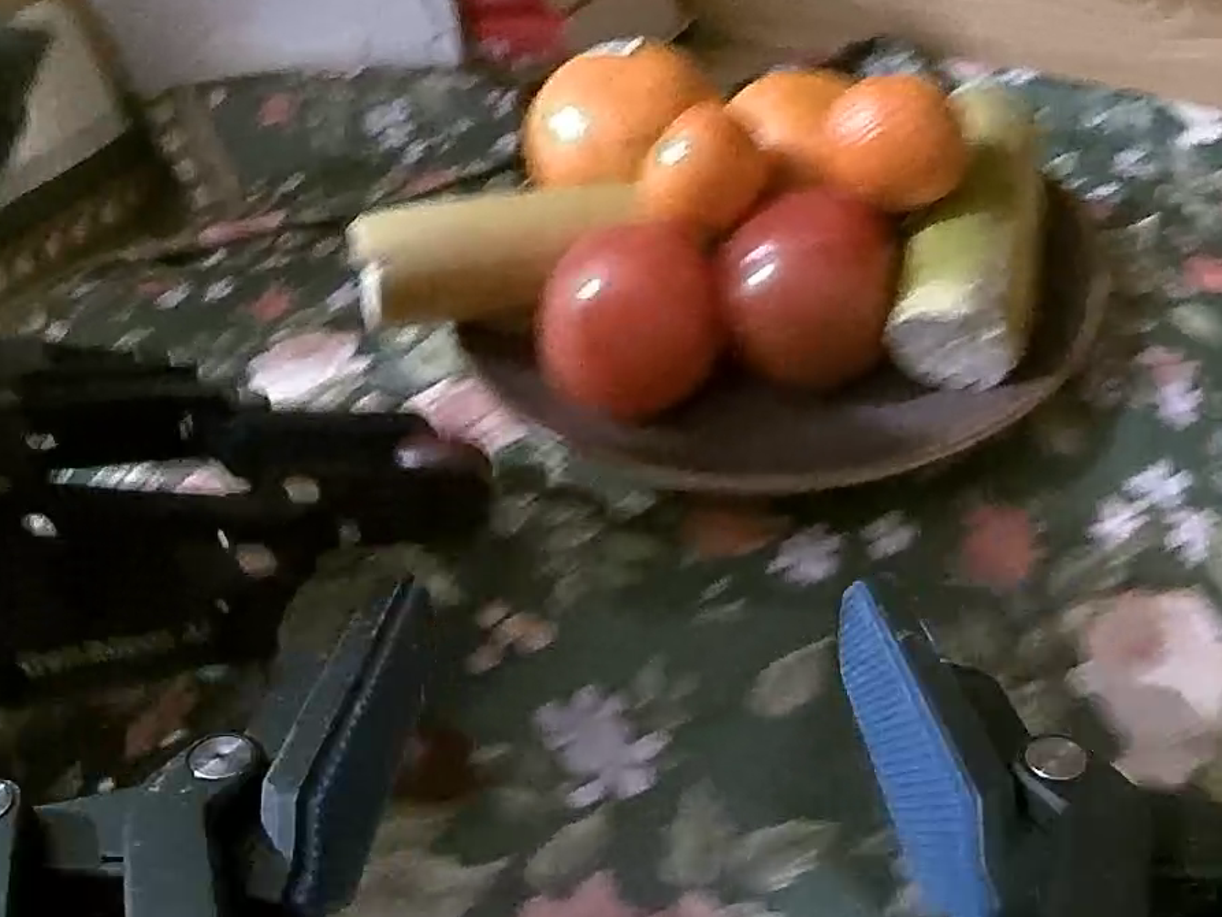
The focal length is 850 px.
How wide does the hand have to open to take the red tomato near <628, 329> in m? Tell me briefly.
Around 0.044 m across.
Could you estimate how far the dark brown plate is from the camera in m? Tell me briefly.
Looks like 0.206 m.
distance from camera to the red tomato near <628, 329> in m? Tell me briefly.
Around 0.193 m.
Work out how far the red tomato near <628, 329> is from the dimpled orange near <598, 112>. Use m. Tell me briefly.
Just about 0.091 m.
